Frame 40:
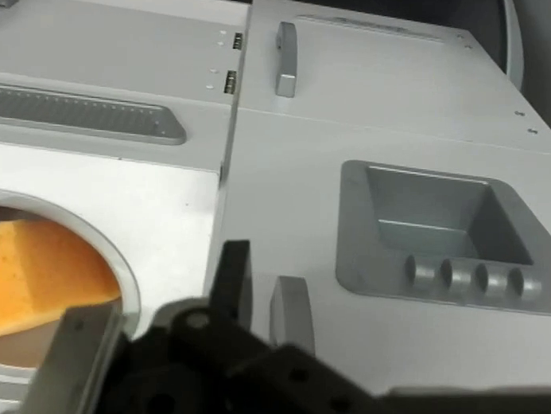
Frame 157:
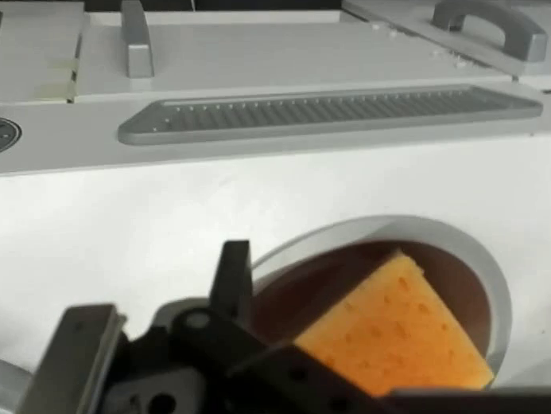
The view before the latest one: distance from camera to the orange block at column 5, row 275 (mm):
329
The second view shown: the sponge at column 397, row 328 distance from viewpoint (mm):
217
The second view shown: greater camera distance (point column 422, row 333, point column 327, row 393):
point column 422, row 333
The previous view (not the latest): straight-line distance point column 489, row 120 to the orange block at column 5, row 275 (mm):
360
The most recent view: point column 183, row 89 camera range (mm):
290
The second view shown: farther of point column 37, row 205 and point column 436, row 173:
point column 436, row 173
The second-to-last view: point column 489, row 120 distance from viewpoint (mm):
458
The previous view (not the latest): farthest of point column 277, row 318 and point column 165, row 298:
point column 165, row 298
